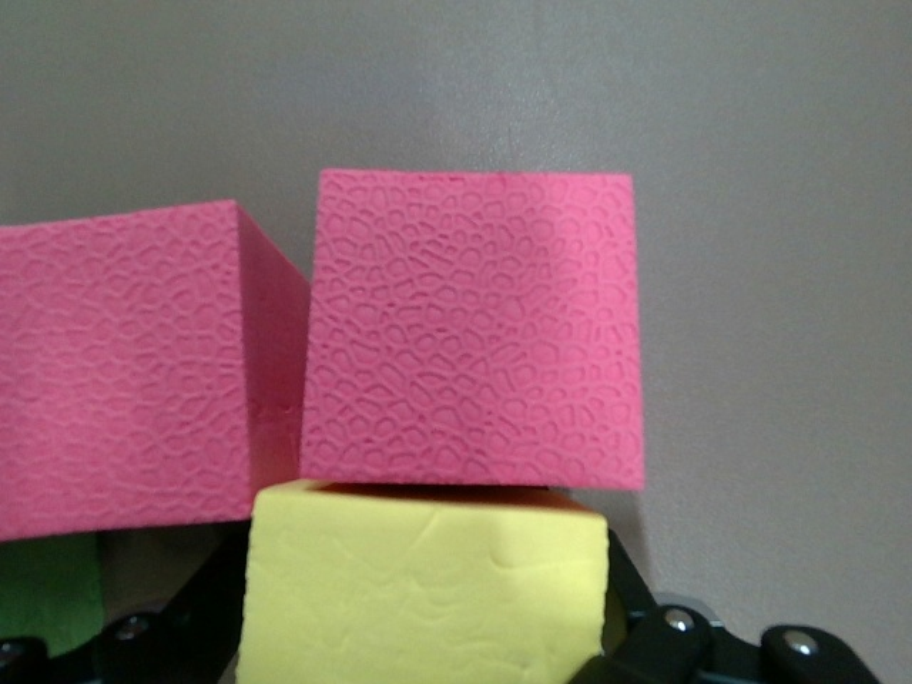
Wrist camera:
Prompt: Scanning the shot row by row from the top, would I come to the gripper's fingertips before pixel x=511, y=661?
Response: Yes.

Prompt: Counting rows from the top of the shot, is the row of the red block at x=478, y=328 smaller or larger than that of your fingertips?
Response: Smaller.

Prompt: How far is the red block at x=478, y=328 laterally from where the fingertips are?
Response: Right by 0.014 meters.

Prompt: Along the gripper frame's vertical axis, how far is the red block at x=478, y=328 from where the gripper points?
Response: Up by 0.070 meters.

